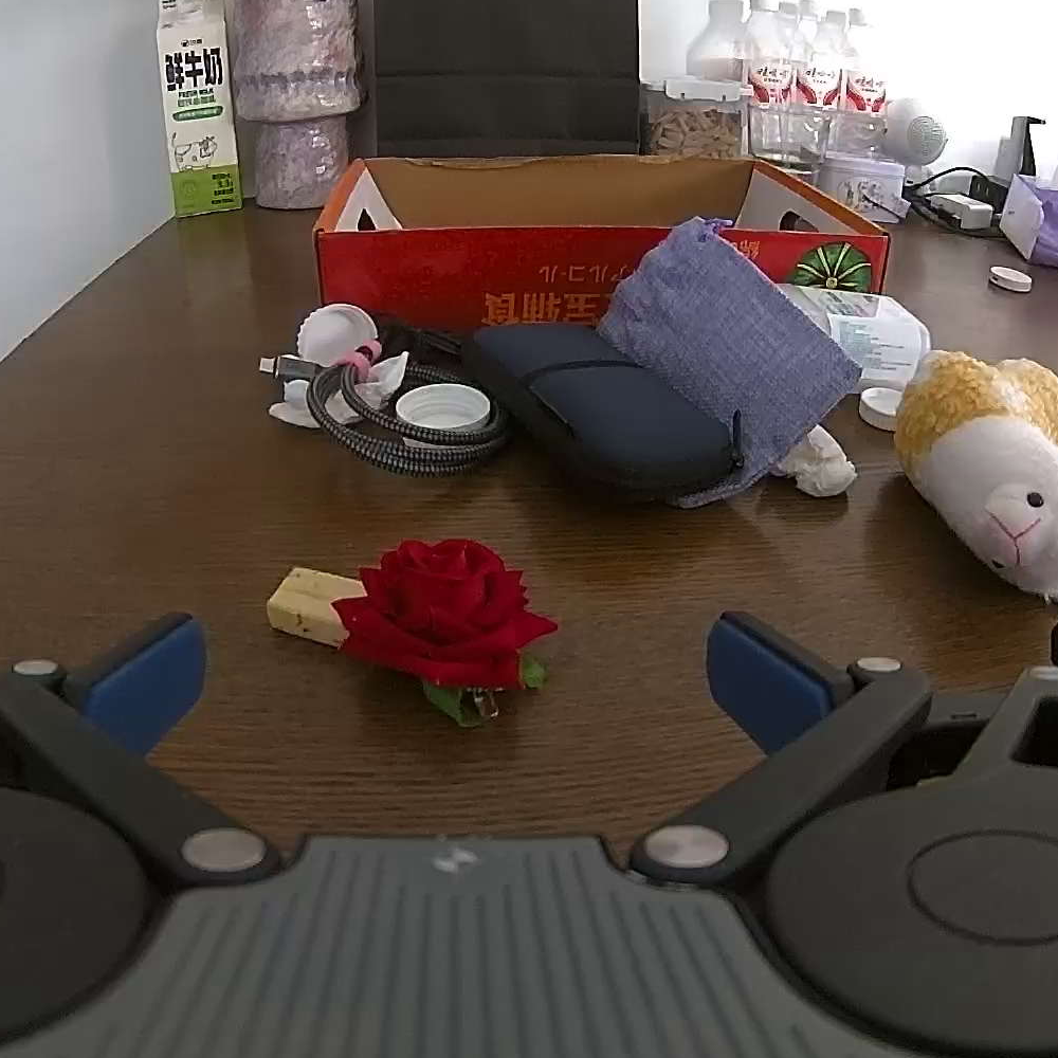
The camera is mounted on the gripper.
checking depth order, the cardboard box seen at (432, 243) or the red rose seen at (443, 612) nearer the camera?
Looks like the red rose.
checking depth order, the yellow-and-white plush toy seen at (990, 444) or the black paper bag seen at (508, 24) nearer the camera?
Looks like the yellow-and-white plush toy.
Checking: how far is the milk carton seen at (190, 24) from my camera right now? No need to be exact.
The camera is 69 cm from the milk carton seen at (190, 24).
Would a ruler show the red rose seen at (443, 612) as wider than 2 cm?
Yep.
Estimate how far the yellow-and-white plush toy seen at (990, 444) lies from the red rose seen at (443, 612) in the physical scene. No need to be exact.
About 21 cm.
